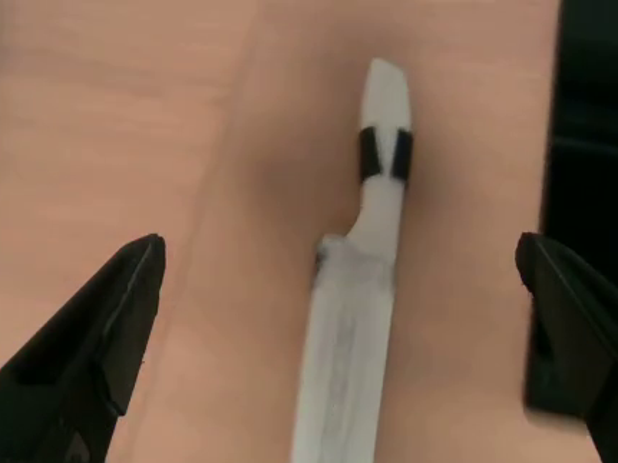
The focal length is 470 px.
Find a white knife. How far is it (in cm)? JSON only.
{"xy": [347, 359], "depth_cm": 25.4}
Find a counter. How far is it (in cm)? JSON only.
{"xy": [139, 86], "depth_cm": 32.4}
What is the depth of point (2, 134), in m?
0.316
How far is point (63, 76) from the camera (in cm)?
32.8
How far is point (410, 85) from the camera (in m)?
0.317
